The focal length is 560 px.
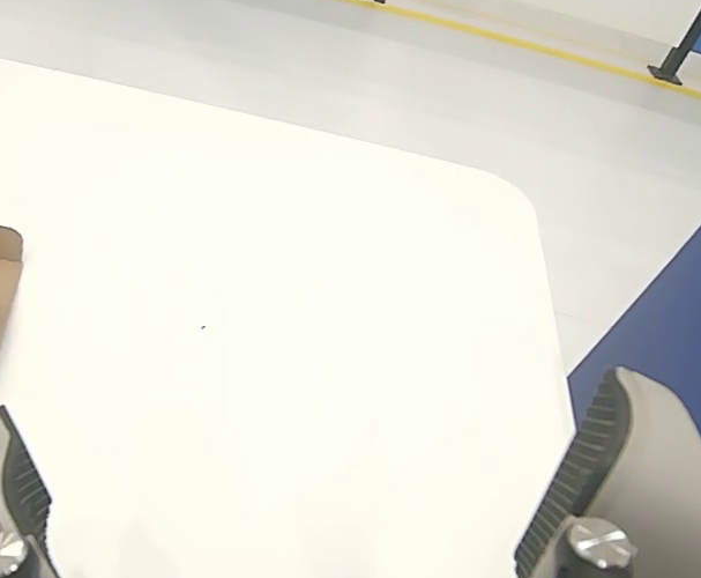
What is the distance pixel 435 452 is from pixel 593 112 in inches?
98.69

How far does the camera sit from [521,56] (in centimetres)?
272.0

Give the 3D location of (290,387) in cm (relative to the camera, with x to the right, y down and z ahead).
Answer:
(-2.8, 5.4, 30.7)

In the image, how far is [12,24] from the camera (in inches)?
79.37

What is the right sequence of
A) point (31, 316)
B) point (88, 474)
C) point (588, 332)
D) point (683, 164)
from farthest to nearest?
point (683, 164)
point (588, 332)
point (31, 316)
point (88, 474)

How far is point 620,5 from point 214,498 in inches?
123.09

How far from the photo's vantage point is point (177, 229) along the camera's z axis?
0.381m

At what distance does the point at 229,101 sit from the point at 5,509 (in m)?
2.039

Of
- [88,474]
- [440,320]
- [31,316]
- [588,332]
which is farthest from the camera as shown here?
[588,332]

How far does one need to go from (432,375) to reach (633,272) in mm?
1649

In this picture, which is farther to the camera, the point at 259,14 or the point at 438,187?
the point at 259,14

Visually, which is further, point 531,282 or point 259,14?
point 259,14

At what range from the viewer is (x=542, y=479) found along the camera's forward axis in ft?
0.986

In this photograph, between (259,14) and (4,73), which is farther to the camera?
(259,14)

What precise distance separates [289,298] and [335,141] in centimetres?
19.9

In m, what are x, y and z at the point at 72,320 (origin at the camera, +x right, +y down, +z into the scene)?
(-0.156, 0.015, 0.304)

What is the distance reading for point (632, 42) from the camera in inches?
113.26

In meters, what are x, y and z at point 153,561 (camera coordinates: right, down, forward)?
(-0.082, 0.117, 0.220)

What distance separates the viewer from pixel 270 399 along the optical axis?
11.72 inches

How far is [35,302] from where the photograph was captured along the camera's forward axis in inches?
12.09

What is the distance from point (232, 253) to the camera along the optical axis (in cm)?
37.6

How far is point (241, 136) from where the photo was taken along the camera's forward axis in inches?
18.87

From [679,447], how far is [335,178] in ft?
1.332
